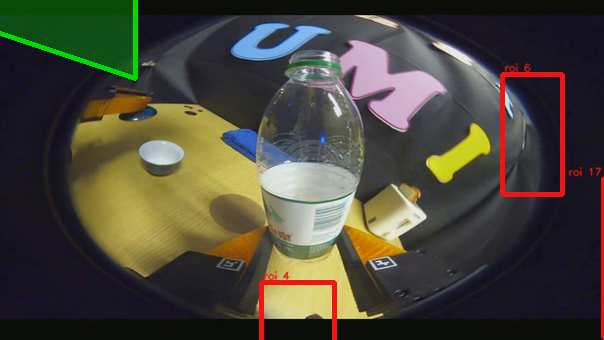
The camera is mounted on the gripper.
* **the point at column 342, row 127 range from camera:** 8.1 centimeters.
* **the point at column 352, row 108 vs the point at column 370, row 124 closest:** The point at column 352, row 108.
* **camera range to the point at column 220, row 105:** 65.7 centimeters.
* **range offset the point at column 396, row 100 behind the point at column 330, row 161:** 41.6 centimeters.
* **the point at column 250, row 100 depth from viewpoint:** 67.8 centimeters.
